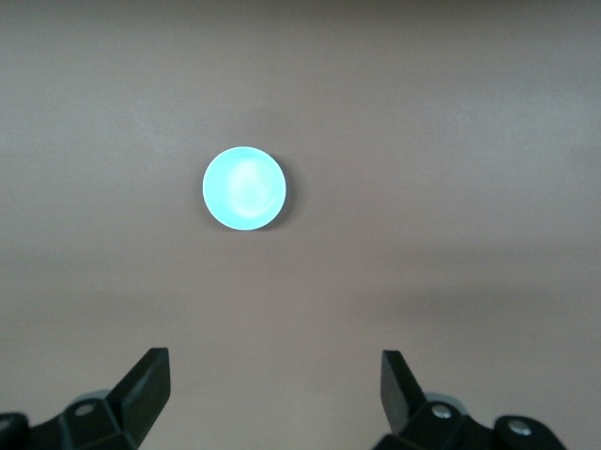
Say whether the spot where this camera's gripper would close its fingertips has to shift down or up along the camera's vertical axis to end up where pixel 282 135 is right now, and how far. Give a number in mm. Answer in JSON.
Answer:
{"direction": "up", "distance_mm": 198}

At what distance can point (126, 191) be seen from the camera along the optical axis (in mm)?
568

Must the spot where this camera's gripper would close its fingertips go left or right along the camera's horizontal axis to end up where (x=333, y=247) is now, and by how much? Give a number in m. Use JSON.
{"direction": "right", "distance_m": 0.059}

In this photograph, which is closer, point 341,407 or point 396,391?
point 396,391

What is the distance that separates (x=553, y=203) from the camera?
0.557 m

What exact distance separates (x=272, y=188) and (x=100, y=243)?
0.292 meters

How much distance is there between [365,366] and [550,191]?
1.312 ft

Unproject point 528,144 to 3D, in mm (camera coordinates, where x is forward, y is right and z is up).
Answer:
(546, 341, 124)

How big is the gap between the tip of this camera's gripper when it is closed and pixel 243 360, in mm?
475

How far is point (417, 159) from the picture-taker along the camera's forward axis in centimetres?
55.3

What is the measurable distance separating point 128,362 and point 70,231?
0.776ft

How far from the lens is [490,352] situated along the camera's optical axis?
1.931 feet

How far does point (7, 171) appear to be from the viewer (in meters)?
0.567

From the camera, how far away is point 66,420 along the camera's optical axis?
10.1 cm

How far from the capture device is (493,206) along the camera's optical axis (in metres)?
0.560

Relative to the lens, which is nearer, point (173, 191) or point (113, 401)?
point (113, 401)

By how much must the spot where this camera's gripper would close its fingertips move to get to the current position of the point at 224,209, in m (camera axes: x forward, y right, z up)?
(0.388, -0.107, 0.085)

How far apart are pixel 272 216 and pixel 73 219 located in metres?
0.325

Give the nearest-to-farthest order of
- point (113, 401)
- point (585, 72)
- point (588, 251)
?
point (113, 401) → point (585, 72) → point (588, 251)

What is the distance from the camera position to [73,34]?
21.10 inches

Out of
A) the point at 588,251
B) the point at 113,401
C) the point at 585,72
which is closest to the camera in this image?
the point at 113,401

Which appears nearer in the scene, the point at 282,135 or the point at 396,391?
the point at 396,391

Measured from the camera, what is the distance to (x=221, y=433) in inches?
24.37

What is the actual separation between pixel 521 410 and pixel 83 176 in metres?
0.807

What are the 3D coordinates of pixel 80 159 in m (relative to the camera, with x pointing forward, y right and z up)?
(0.563, -0.348, 0.104)

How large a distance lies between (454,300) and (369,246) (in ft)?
0.540

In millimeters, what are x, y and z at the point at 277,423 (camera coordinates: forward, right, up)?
(614, -43, -335)
